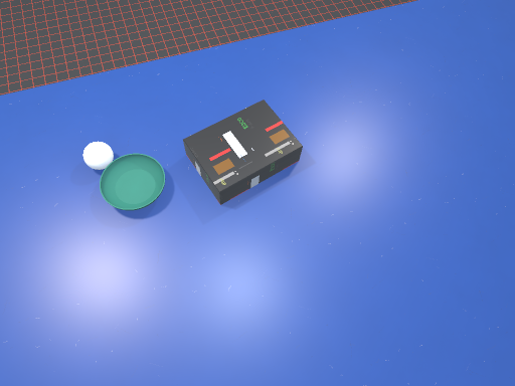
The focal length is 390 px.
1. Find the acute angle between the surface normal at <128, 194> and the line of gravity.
Approx. 0°
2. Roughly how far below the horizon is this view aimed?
Approx. 63°
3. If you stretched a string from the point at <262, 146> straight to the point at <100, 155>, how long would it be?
Approx. 24.0 cm
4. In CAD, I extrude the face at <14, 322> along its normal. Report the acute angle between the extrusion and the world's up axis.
Approx. 0°
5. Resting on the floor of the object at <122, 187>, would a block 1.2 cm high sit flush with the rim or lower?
Yes
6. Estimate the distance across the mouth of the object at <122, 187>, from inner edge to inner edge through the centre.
Approx. 9.2 cm
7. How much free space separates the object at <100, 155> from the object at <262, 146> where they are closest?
Approx. 10.9 cm
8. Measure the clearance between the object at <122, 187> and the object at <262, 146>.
Approx. 4.6 cm
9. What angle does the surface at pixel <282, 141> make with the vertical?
Approx. 90°
